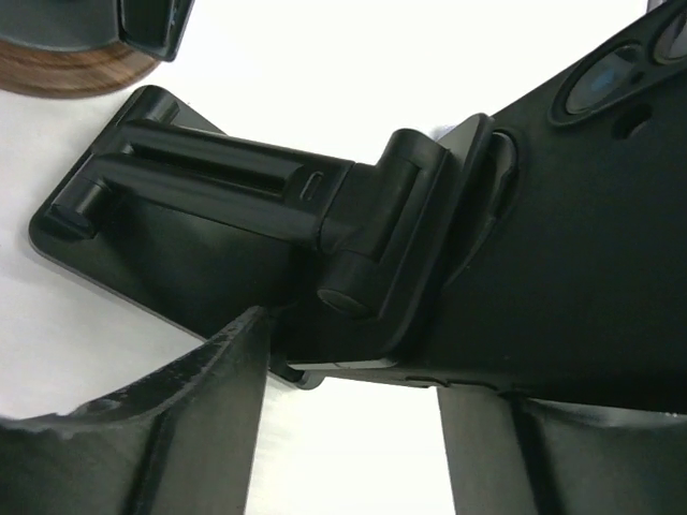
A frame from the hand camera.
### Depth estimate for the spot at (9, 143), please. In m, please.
About 0.147 meters

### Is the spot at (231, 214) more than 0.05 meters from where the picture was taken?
Yes

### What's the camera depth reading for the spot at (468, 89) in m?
About 0.267 meters

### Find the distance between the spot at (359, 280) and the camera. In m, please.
About 0.100 meters

